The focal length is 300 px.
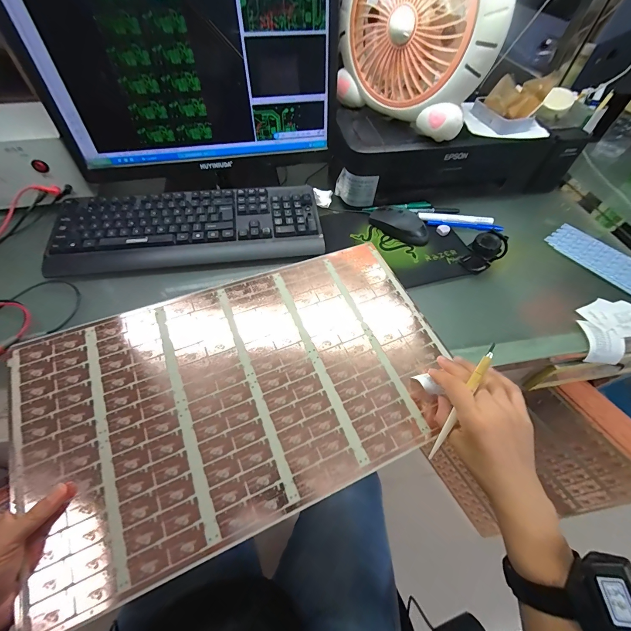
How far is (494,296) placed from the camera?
1.639ft

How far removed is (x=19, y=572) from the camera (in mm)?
274

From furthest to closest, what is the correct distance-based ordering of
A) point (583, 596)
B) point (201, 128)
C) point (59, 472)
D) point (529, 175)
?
point (529, 175)
point (201, 128)
point (59, 472)
point (583, 596)

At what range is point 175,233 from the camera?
0.49 meters

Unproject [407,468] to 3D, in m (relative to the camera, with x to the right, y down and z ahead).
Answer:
(0.321, 0.533, 1.042)

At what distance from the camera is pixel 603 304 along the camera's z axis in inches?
18.42

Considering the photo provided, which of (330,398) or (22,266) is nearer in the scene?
(330,398)

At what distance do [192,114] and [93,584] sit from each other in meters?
0.62

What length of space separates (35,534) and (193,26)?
26.42 inches

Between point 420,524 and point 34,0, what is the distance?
4.662ft

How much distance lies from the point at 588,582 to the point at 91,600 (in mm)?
424

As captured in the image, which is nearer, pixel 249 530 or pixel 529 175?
pixel 249 530

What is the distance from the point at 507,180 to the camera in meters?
0.61

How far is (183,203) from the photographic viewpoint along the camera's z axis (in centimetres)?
52.3

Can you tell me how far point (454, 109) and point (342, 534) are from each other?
70.1cm

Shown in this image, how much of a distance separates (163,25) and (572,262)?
0.75m

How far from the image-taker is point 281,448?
1.108 feet

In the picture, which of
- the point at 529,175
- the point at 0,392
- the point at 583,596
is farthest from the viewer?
the point at 529,175

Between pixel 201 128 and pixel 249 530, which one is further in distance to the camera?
pixel 201 128

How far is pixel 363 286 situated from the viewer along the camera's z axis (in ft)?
1.52

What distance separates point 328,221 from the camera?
552mm

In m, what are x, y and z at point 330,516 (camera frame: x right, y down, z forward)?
(0.026, 0.341, 0.507)

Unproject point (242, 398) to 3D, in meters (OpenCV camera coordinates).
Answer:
(-0.088, 0.101, 0.362)
